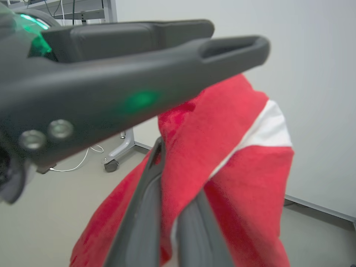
Looking at this photo, is the surface at 72,166 or the surface at 33,220 farther from where the picture was taken?
the surface at 72,166
Between the surface at 303,85 and the surface at 324,243, which is nearer the lens?
the surface at 303,85
Tell me the distance between the camera and the surface at 296,51. In centimetres, please.
47.4 centimetres
How far is the surface at 276,59 from me, looking through this camera, in centimetres?
50.2 centimetres
How far from the camera would you say the surface at 1,215 is, in centimetres?
62.7 centimetres
